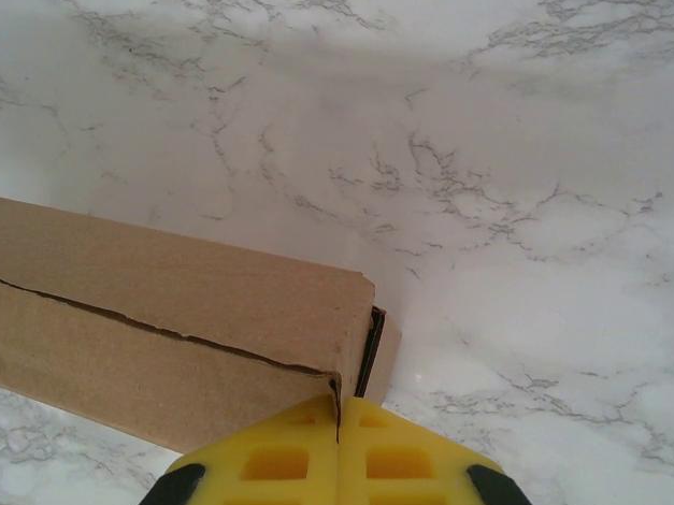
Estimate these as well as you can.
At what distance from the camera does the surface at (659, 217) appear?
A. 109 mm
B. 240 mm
B.
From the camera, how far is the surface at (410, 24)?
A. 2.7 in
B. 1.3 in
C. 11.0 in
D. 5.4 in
C.
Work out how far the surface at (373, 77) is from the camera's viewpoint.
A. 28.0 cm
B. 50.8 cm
A.
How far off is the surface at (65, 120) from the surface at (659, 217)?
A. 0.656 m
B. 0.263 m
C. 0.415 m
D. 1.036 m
C.
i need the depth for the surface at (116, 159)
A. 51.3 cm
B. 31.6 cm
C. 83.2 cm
B.
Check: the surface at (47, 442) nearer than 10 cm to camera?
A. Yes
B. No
B.
